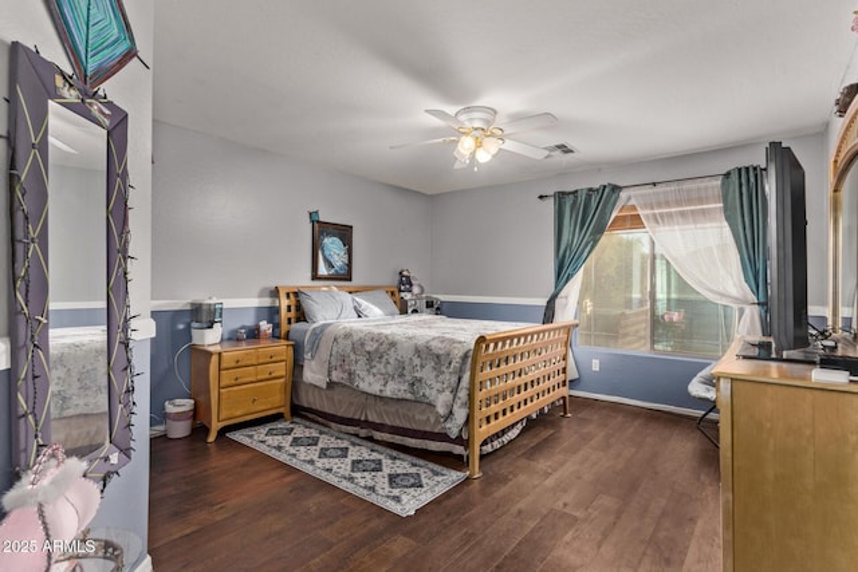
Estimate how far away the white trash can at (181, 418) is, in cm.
326.0
